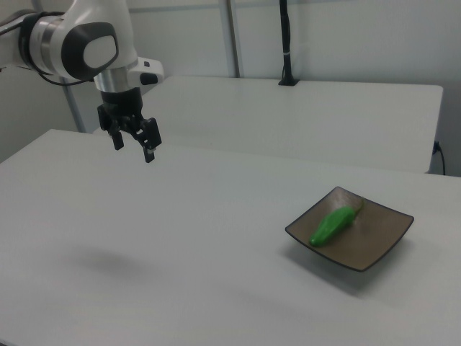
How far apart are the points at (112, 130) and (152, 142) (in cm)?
10.7
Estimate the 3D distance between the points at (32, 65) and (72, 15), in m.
0.112
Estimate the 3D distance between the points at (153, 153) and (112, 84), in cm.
17.5
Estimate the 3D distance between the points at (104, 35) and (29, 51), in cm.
12.2
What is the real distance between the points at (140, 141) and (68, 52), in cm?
25.6
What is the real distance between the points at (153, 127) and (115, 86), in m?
0.111
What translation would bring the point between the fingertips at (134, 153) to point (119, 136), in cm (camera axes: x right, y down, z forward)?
-3.3, -3.8, 0.8
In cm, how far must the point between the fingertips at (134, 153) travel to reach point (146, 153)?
5.6
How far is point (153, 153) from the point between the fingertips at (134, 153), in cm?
6.0
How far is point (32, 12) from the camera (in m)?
0.740
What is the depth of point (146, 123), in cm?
85.4
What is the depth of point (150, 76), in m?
0.818
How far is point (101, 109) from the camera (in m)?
0.910
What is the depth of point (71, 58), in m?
0.680
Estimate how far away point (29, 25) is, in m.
0.706
